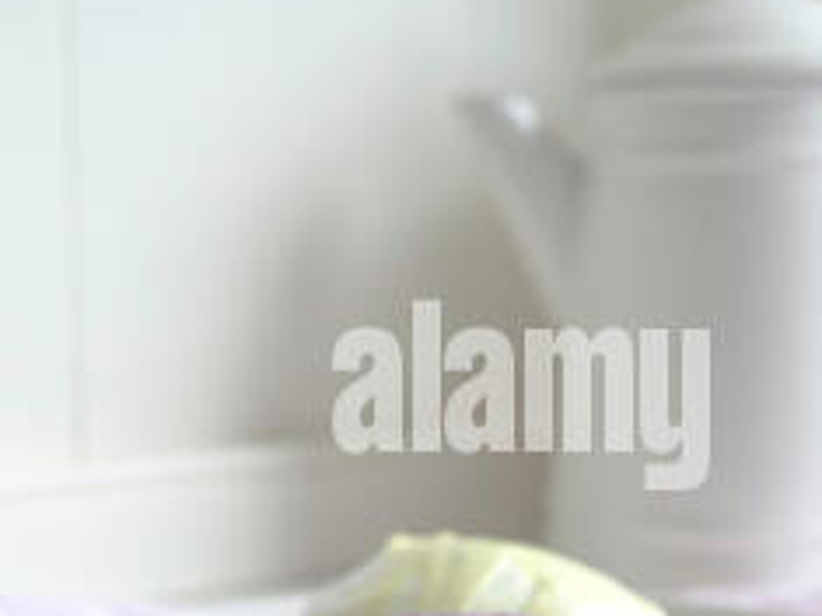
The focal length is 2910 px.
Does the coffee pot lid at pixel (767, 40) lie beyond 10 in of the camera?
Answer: yep
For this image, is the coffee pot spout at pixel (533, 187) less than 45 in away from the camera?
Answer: yep
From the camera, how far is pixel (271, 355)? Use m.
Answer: 0.943 m
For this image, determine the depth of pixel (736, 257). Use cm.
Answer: 85.9 cm
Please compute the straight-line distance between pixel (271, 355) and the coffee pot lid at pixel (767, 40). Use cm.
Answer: 19.8 cm
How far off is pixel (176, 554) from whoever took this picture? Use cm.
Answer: 92.5 cm
